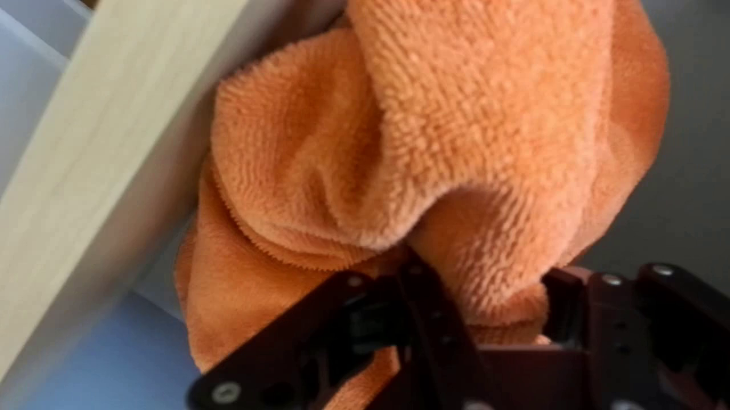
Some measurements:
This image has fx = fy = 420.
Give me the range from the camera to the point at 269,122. approx. 0.115 m
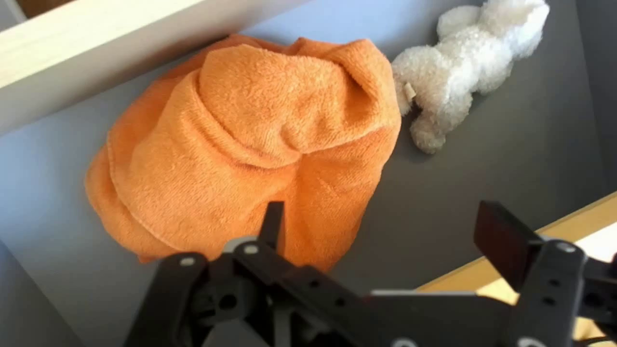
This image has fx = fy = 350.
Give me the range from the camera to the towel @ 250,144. approx. 0.241 m
